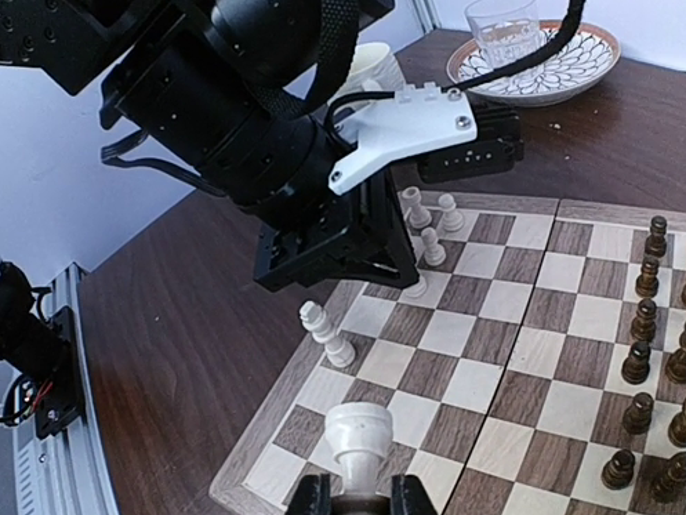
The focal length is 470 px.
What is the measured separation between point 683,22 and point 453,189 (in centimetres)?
35.4

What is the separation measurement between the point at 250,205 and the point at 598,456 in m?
0.21

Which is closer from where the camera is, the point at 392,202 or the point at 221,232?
the point at 392,202

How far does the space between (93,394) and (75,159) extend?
347 millimetres

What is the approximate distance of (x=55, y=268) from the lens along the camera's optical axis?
2.059 feet

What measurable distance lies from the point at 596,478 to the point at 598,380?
0.06 meters

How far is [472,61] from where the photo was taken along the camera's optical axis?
0.53 metres

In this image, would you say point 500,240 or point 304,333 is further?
point 304,333

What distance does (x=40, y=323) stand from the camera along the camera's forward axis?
438 mm

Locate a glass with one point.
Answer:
[505, 28]

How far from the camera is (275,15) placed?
14.8cm

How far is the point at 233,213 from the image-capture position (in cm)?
54.0

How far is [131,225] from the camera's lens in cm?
66.8

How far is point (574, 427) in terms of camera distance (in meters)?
0.21

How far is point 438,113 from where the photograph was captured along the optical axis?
216mm

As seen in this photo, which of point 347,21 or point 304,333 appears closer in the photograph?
point 347,21

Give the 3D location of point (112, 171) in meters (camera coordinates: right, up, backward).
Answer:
(-0.335, 0.122, -0.617)

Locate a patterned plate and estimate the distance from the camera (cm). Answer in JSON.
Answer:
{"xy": [579, 58], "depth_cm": 47.6}

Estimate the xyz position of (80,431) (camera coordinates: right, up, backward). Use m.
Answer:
(-0.253, -0.168, -0.383)
